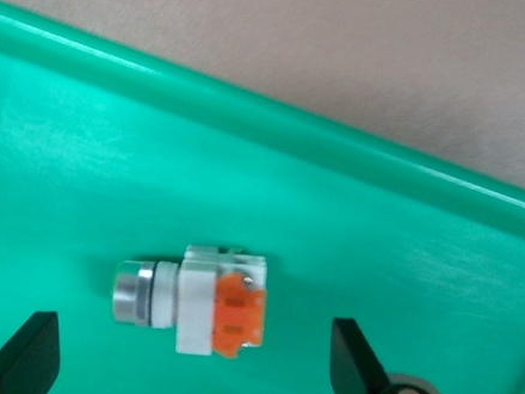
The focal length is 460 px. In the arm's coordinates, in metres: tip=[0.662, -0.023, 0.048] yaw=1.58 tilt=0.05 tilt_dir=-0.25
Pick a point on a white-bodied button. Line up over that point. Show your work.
White-bodied button: at (190, 302)
Where the gripper would land: (199, 318)
Gap right in the image ≈ -0.003 m
Gap up in the image ≈ 0.007 m
Image right, in the arm's axes = (cos(yaw), sin(yaw)) = (cos(1.58), sin(1.58)) = (-0.009, 1.000)
Image up, in the arm's axes = (-sin(yaw), cos(yaw)) = (-1.000, -0.009)
Move = gap right · image right + gap up · image up = -0.003 · (-0.009, 1.000) + 0.007 · (-1.000, -0.009) = (-0.007, -0.003) m
Target = tip + move = (0.662, -0.023) + (-0.007, -0.003) = (0.655, -0.026) m
Length of the move = √((-0.007)² + (-0.003)²) = 0.008 m
Lined up already (within 0.02 m)? 0.008 < 0.02, so yes
